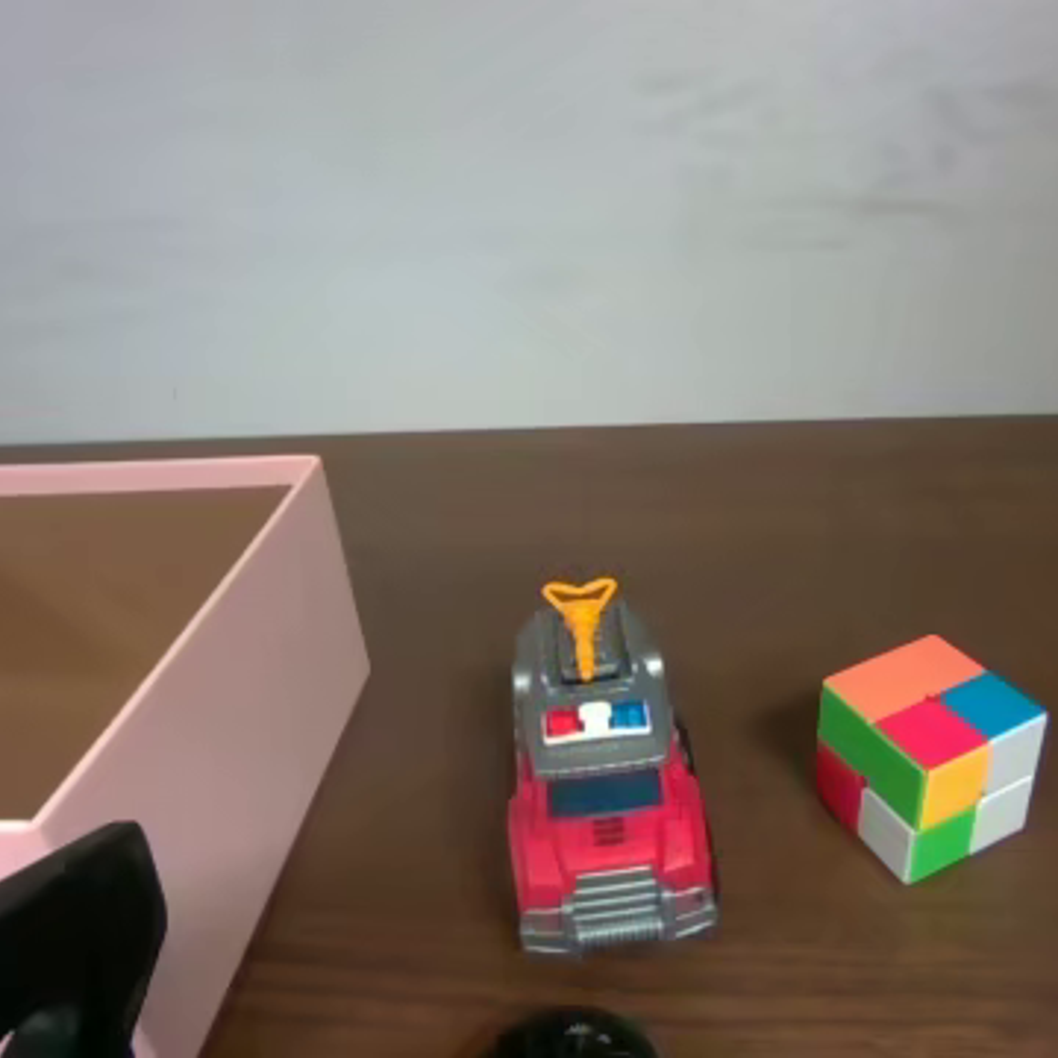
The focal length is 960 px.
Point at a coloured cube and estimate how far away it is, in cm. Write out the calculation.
Position in the image: (933, 733)
Edge pixels: (826, 802), (1029, 701)
Size in the image = √((1029 − 826)² + (802 − 701)²) = 227 px
True size ≈ 7.3 cm
Distance = focal length × true size ÷ size in the image = 960 × 7.3 ÷ 227 = 30.9 cm
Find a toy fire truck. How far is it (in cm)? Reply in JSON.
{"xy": [612, 847], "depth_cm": 26.2}
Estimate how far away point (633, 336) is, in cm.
60.9
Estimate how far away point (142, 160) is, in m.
0.573
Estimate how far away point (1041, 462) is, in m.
0.549
